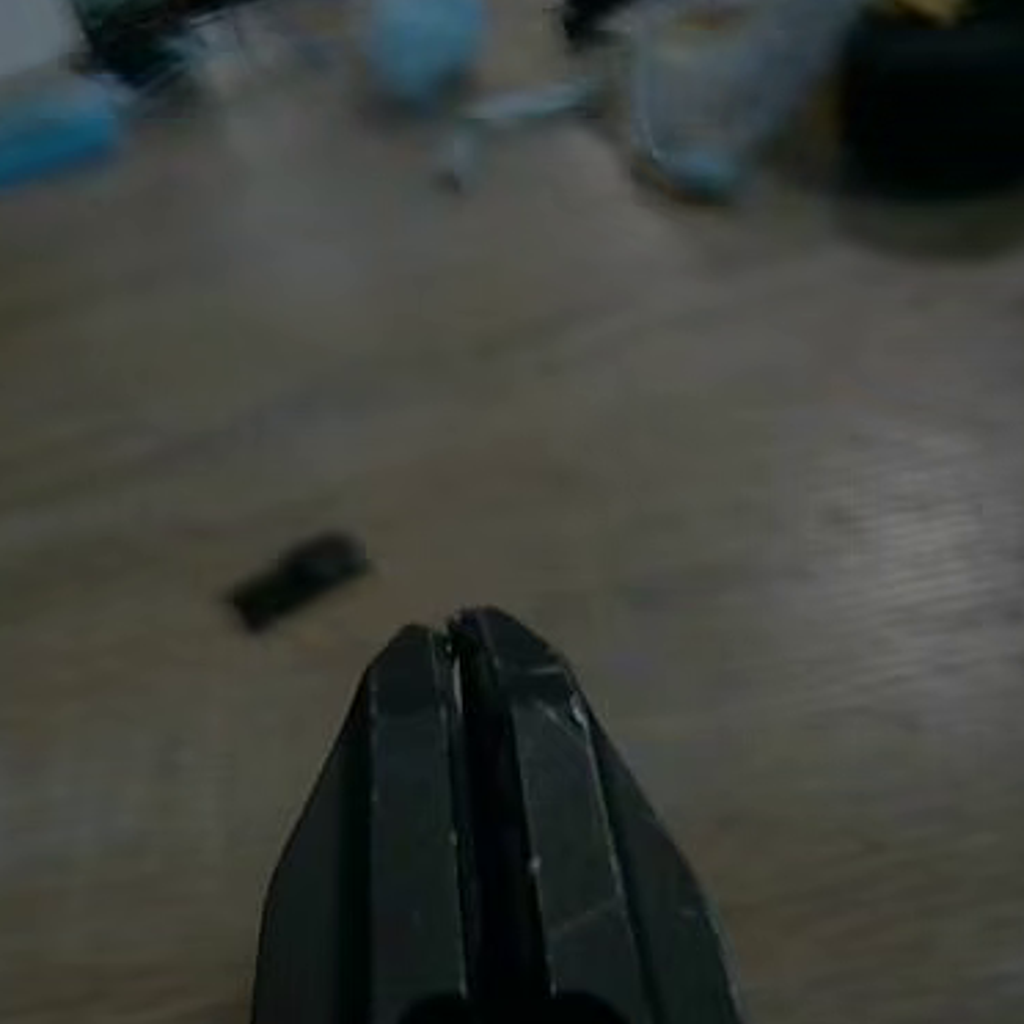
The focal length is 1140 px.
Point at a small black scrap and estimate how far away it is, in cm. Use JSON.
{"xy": [326, 557], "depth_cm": 27.9}
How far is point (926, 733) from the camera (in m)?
0.196
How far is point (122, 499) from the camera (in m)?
0.324
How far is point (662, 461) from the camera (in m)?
0.270
